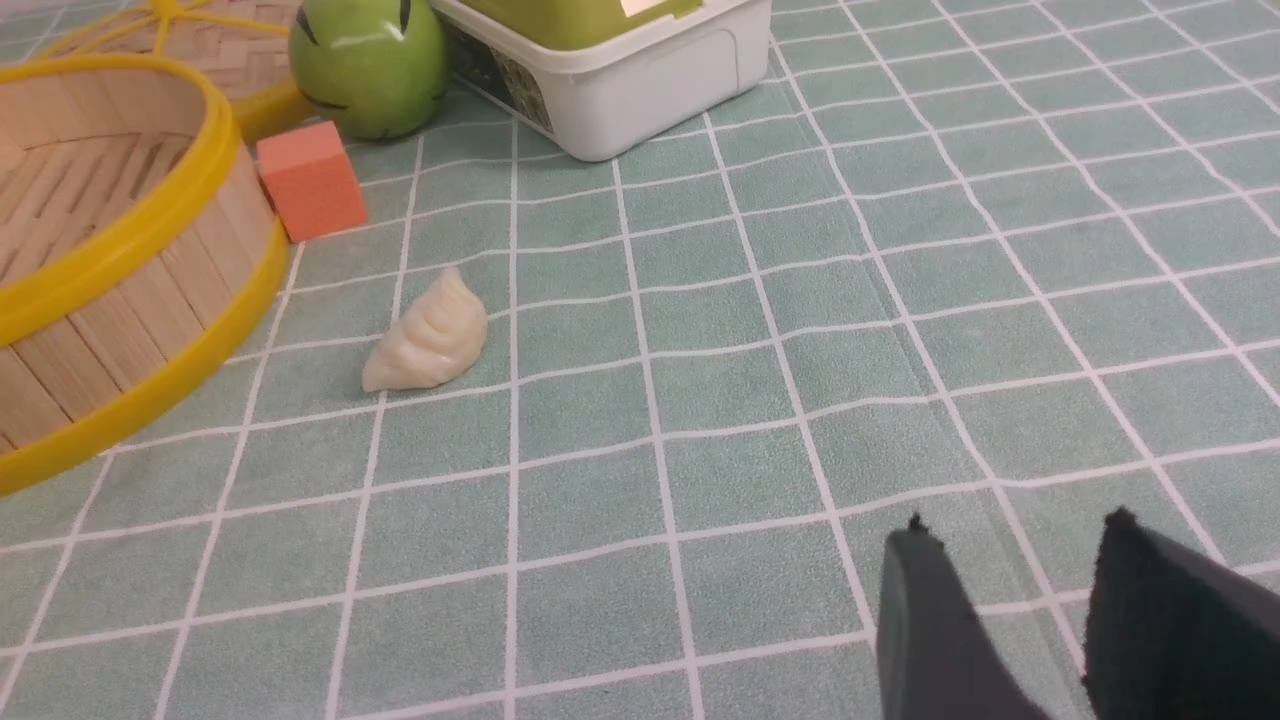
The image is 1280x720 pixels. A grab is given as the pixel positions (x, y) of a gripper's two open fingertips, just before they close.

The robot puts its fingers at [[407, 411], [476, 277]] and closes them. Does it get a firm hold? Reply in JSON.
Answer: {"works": true}

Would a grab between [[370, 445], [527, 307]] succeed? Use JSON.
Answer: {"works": false, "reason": "slips"}

